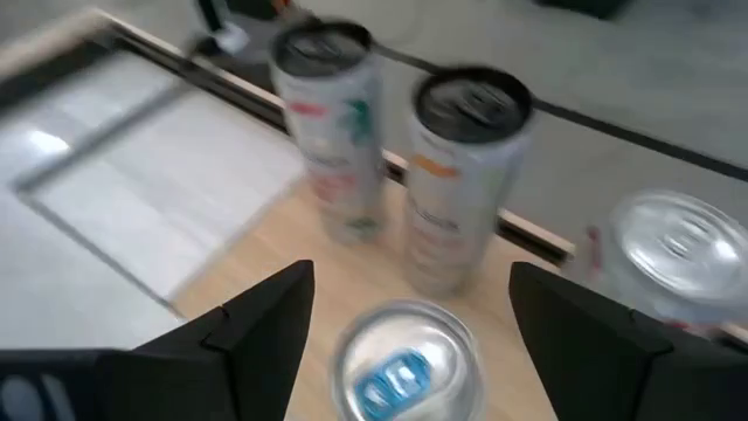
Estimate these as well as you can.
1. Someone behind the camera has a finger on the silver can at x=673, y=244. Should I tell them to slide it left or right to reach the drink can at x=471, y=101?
left
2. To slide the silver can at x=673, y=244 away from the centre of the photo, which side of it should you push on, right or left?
left
